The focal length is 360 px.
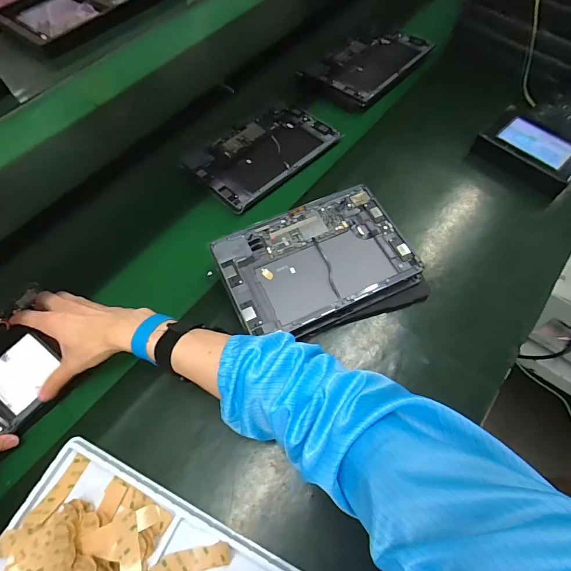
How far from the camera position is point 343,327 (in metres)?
0.487

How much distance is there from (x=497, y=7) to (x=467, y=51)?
3.36 inches

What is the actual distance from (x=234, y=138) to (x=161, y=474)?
56.8cm

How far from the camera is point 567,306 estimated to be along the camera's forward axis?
57.2 cm

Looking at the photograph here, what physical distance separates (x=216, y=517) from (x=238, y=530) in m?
0.028

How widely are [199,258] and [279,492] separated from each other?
0.343 meters

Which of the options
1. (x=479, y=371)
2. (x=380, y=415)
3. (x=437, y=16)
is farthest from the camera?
(x=437, y=16)

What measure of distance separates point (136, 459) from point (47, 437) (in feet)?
0.415

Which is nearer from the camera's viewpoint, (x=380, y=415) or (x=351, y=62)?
(x=380, y=415)

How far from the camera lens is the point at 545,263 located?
56.5cm

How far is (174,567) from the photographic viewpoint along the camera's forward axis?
1.211 ft

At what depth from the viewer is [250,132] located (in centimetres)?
68.8

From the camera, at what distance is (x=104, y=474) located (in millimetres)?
414

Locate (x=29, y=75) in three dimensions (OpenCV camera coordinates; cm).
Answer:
(-59.4, -48.8, 82.5)

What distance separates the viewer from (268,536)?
39.1 cm

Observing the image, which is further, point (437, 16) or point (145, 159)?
point (437, 16)

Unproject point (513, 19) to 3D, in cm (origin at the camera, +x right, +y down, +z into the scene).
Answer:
(44.8, -52.3, 69.9)

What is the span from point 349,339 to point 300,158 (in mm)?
351

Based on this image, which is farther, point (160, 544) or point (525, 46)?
point (525, 46)

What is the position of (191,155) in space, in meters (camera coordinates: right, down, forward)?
(-0.174, -0.239, 0.657)

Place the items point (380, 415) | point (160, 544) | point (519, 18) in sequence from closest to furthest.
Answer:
point (380, 415)
point (160, 544)
point (519, 18)

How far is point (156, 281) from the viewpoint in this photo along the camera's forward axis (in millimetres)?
537

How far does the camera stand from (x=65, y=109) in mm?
851
